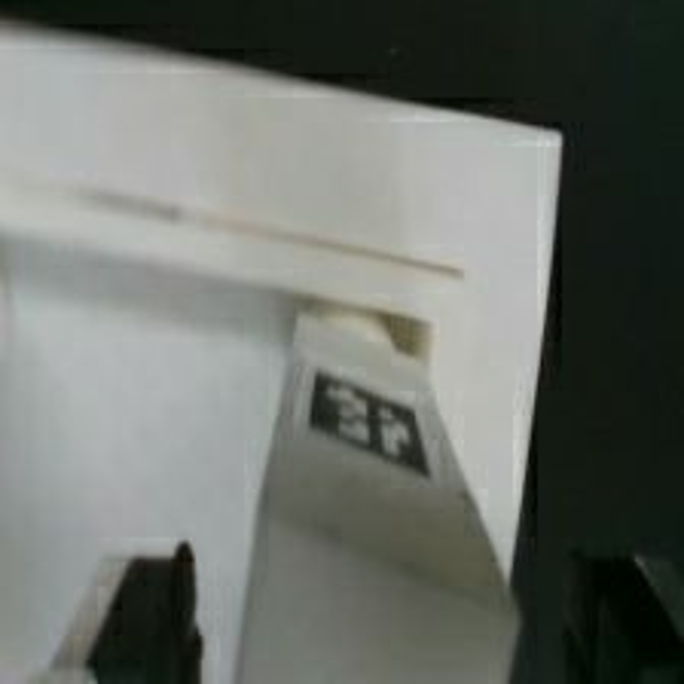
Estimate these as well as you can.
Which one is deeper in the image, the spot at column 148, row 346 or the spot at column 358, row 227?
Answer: the spot at column 148, row 346
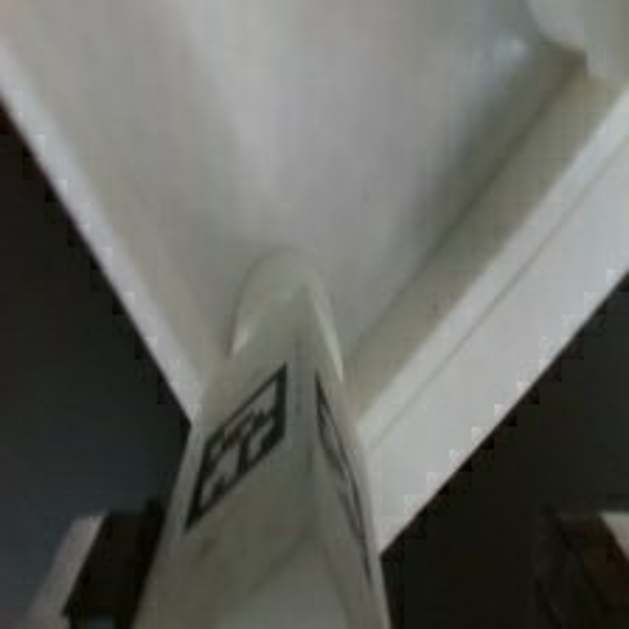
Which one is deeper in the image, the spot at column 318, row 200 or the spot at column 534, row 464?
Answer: the spot at column 534, row 464
